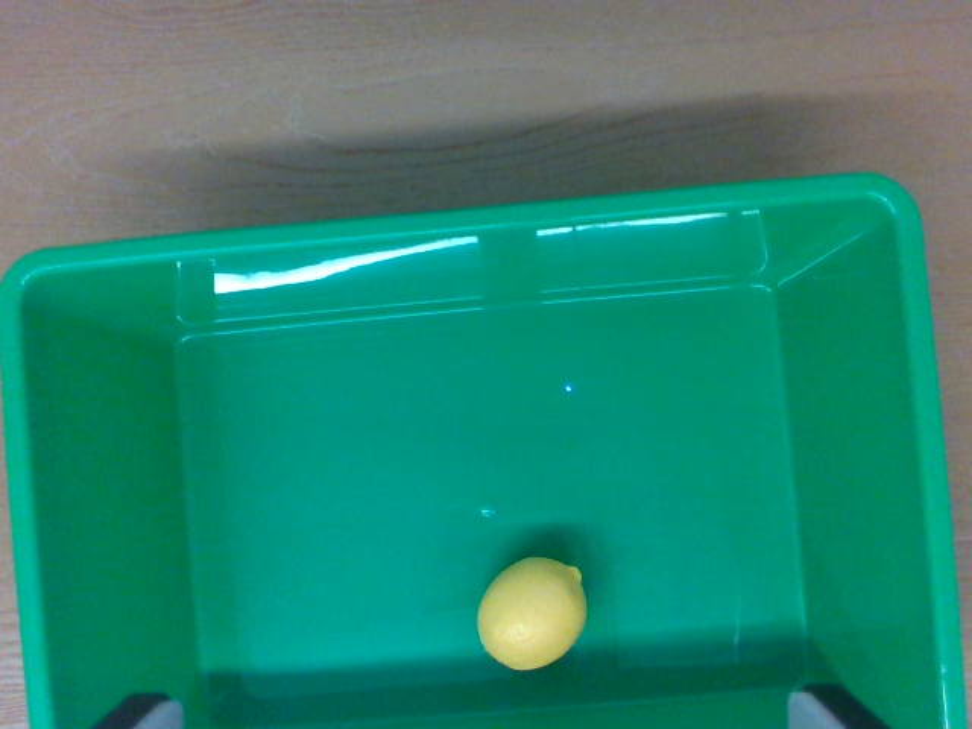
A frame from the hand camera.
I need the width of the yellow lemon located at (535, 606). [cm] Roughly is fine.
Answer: ~6 cm.
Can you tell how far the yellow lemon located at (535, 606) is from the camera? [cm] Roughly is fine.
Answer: ~48 cm.
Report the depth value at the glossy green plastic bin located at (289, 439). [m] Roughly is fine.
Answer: ~0.53 m.
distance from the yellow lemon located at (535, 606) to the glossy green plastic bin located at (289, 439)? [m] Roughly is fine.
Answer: ~0.17 m.
